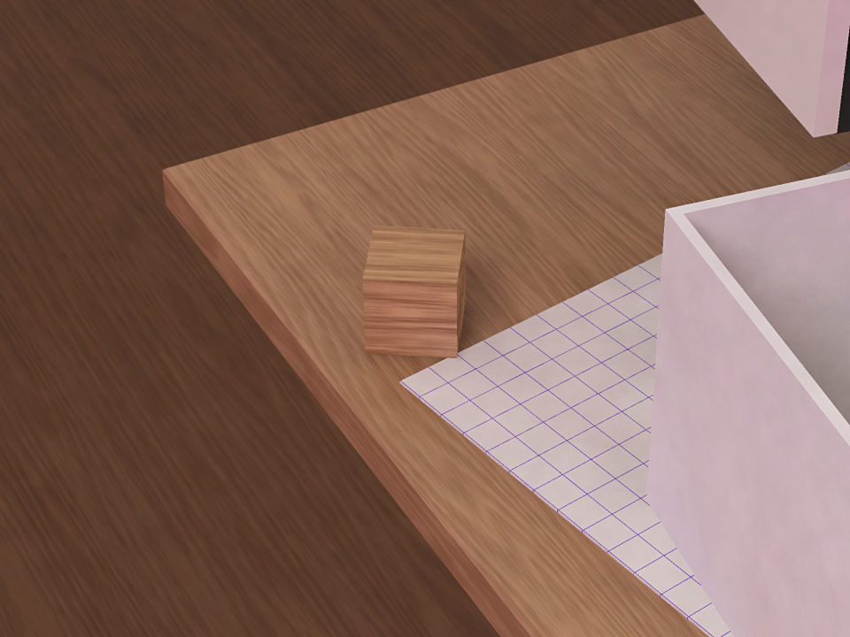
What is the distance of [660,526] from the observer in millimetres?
1030

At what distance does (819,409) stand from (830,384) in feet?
0.667

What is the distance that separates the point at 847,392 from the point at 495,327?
0.206m

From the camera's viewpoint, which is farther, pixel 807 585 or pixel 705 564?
pixel 705 564

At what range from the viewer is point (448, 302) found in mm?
1113

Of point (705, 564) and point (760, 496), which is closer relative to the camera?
point (760, 496)

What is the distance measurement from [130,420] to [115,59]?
71.1 centimetres

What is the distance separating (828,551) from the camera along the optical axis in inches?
33.63

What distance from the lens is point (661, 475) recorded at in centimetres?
101.7

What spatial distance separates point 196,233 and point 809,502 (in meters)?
0.509

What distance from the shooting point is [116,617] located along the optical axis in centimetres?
192.5

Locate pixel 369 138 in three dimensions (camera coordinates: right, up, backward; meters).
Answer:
(-0.033, 0.109, -1.310)

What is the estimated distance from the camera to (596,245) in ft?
3.994

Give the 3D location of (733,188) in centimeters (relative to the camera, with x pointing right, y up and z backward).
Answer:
(18.0, 7.6, -126.1)

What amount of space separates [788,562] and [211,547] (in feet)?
3.809

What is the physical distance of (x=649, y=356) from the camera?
1.134 m

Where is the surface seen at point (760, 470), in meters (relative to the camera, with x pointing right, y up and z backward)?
(0.140, -0.063, -0.903)

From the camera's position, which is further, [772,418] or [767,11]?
[767,11]

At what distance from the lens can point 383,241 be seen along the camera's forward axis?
1137 millimetres

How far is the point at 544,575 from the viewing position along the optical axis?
1.007m

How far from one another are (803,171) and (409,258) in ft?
0.924
